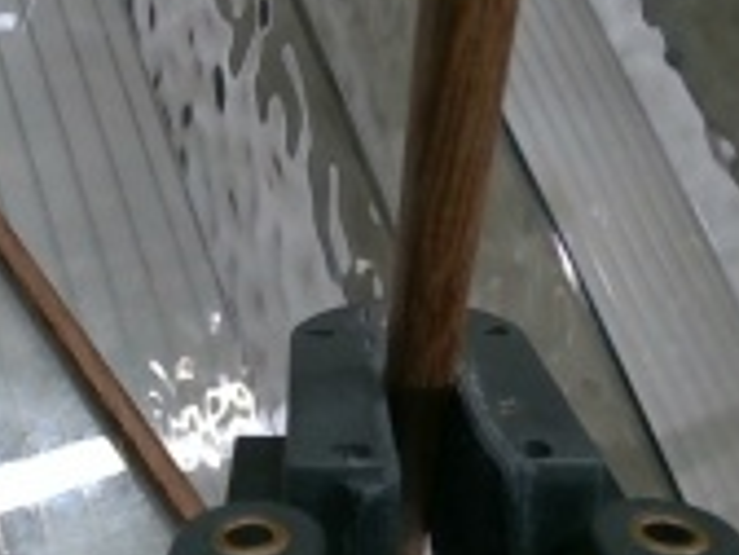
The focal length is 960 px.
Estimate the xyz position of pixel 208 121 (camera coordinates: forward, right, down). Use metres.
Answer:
(0.235, -0.040, -0.038)

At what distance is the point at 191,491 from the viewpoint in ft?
0.703

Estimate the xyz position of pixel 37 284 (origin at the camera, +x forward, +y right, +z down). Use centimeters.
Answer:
(21.5, -7.6, 0.2)

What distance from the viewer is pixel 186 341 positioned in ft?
0.762

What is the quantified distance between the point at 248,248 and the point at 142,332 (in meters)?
0.032

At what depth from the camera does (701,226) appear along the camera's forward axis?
1.135 feet

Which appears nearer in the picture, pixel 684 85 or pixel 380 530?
pixel 380 530

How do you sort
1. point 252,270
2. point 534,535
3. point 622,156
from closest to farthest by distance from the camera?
point 534,535 < point 252,270 < point 622,156

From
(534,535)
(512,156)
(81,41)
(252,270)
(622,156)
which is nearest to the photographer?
(534,535)

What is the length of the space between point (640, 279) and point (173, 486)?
178mm

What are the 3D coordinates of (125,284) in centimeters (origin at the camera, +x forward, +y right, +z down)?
(23.1, -6.0, 0.2)

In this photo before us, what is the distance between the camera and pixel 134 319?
0.228m

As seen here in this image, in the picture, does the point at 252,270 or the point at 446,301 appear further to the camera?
the point at 252,270

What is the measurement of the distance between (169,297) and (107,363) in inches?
0.96

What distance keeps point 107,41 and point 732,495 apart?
22.9cm

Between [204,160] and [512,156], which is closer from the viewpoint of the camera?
[512,156]

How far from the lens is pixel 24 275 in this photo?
0.215 meters

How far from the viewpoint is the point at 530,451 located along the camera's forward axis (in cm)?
8.1

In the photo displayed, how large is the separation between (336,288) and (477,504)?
0.119 m

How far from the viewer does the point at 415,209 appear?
0.270 feet

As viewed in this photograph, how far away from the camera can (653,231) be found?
0.334 m

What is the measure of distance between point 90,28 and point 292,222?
0.094 meters

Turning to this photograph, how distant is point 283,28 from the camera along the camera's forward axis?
0.202 m
